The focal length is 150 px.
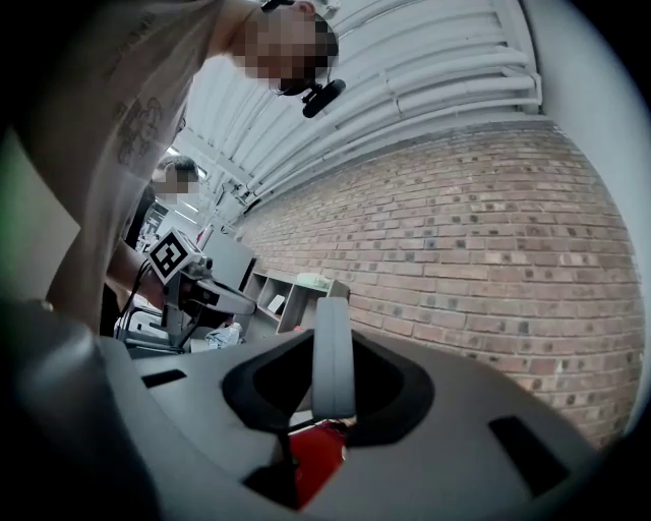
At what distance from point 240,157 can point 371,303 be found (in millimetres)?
3018

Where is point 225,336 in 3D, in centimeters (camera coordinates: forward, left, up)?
(77.5, 65.3, -49.7)

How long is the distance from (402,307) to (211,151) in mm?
3423

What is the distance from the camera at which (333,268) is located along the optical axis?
0.88 meters

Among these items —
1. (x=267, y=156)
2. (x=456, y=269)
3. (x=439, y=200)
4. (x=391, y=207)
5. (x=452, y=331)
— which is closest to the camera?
(x=452, y=331)

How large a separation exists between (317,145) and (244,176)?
198.4 centimetres

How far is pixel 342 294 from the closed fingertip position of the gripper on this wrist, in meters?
0.61

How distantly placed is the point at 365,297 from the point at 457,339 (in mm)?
397

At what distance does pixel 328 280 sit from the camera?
794 mm

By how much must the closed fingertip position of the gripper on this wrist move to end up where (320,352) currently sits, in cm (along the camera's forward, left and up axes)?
(-3.7, -0.2, 0.4)

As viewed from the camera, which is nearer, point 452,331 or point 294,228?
point 452,331

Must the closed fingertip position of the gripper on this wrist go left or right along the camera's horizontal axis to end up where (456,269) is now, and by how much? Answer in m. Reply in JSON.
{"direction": "right", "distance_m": 0.479}

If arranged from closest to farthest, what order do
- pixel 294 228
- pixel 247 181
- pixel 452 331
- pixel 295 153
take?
pixel 452 331 → pixel 294 228 → pixel 295 153 → pixel 247 181

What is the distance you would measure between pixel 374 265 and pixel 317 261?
39.8 centimetres

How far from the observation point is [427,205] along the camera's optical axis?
2.190 feet

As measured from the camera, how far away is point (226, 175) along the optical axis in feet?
8.88

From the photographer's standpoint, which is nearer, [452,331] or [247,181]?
[452,331]

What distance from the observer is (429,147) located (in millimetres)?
812

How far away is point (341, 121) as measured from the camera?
4.013ft

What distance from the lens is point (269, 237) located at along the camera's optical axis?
1.71m

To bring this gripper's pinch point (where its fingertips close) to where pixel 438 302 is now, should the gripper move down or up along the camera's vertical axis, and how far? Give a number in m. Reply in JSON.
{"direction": "down", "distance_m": 0.116}

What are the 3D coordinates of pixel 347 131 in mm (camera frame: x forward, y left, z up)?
(1084, -140, 1054)

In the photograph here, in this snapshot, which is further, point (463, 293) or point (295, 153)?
point (295, 153)

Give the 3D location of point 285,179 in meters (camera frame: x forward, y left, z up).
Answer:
(1.848, 0.598, 1.008)

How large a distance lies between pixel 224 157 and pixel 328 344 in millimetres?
3367

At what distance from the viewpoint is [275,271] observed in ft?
4.19

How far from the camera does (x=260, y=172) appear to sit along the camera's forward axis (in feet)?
6.06
